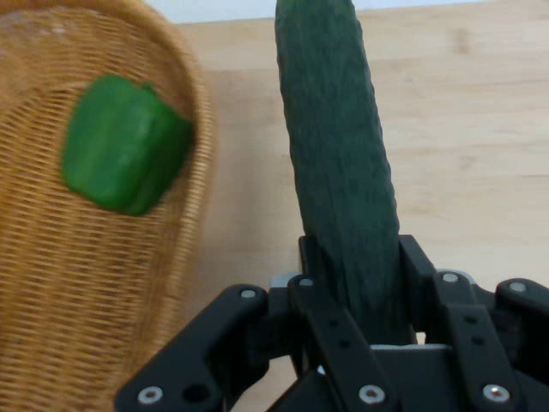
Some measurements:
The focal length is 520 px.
Query: Compute the depth of the green bell pepper at (123, 154) in camera coordinates. Roughly is fine.
Result: Maybe 31 centimetres.
Query: Compute the depth of the spot at (510, 128) in camera coordinates. Roughly is fine.
Result: Maybe 36 centimetres.
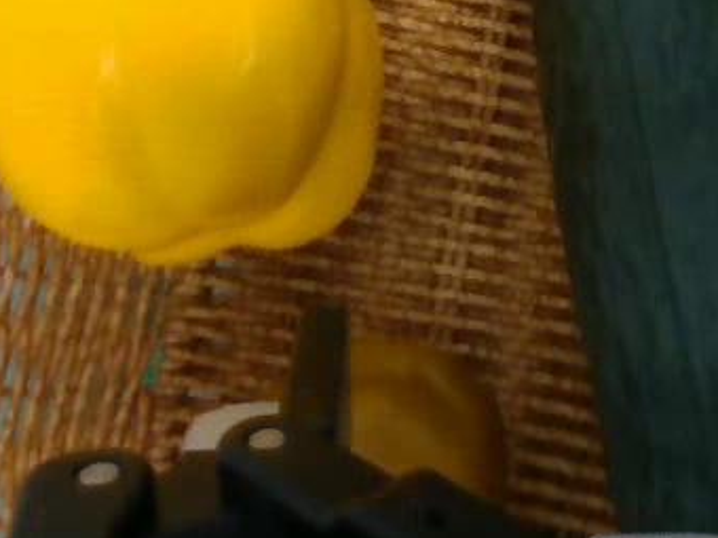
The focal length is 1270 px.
Query: Compute the depth of the long dark green cucumber at (651, 70) in camera coordinates. Roughly is fine.
Result: Maybe 21 centimetres.
Query: Compute the depth of the yellow bell pepper at (155, 28) in camera coordinates. Roughly is fine.
Result: Maybe 20 centimetres.
